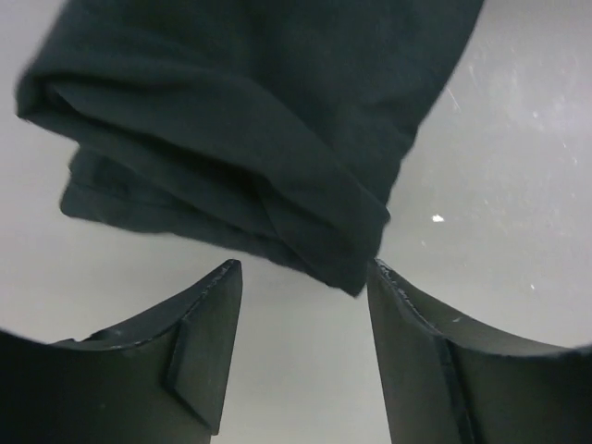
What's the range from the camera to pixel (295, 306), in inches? 9.4 inches
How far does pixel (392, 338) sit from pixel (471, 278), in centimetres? 13.6 centimetres
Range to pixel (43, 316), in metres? 0.269 metres
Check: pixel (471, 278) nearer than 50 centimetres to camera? yes
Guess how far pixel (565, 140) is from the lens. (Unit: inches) 7.8 inches
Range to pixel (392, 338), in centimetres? 10.6 centimetres
